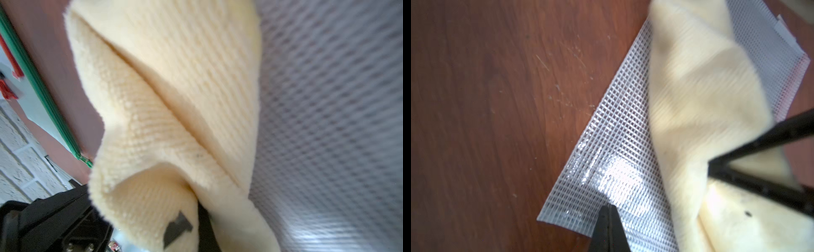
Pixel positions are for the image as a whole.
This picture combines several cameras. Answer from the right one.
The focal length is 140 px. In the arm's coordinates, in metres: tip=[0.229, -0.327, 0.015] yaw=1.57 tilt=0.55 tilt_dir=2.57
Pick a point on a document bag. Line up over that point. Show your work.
Document bag: pixel (618, 130)
Where the gripper would land: (609, 205)
Error right in the picture: about 0.007 m
Error up in the picture: about 0.048 m
Picture right, in the arm's axes = (cos(yaw), sin(yaw)) = (cos(1.57), sin(1.57)) = (0.001, 1.000)
Picture up, in the arm's axes = (-sin(yaw), cos(yaw)) = (-1.000, 0.001)
Move = error right * picture right + error up * picture up = 0.007 * (0.001, 1.000) + 0.048 * (-1.000, 0.001) = (-0.048, 0.007) m
New position = tip + move = (0.229, -0.327) + (-0.048, 0.007) = (0.181, -0.320) m
Distance to move = sqrt((-0.048)^2 + 0.007^2) = 0.049 m
Lined up already (within 0.02 m)? 0.049 >= 0.02, so no
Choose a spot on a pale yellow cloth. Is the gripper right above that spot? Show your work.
Pale yellow cloth: pixel (705, 97)
Where the gripper would land: (609, 205)
Error right in the picture: about 0.048 m
Error up in the picture: about 0.066 m
Picture right, in the arm's axes = (cos(yaw), sin(yaw)) = (cos(1.57), sin(1.57)) = (0.001, 1.000)
Picture up, in the arm's axes = (-sin(yaw), cos(yaw)) = (-1.000, 0.001)
Move = error right * picture right + error up * picture up = 0.048 * (0.001, 1.000) + 0.066 * (-1.000, 0.001) = (-0.066, 0.048) m
New position = tip + move = (0.229, -0.327) + (-0.066, 0.048) = (0.163, -0.279) m
Distance to move = sqrt((-0.066)^2 + 0.048^2) = 0.082 m
Lined up (within 0.02 m)? 0.082 >= 0.02, so no
